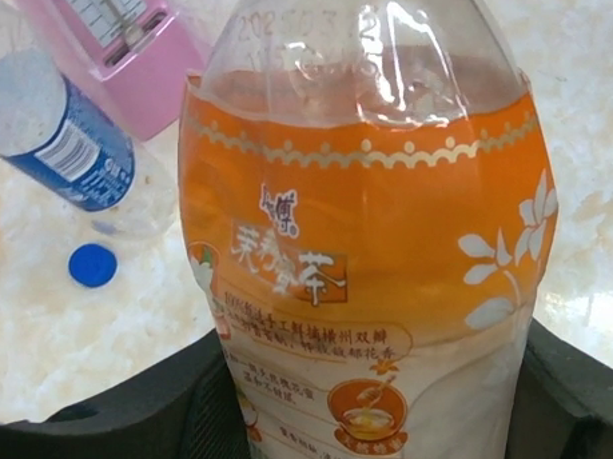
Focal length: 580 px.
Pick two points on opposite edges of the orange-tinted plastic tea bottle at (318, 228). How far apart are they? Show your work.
Physical size ~ 5.7 cm
Edge pixels: (183, 228), (554, 228)
Apparent size = 554 - 183 = 371 px
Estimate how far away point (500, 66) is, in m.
0.08
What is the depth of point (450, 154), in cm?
7.3
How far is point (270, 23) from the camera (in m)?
0.08
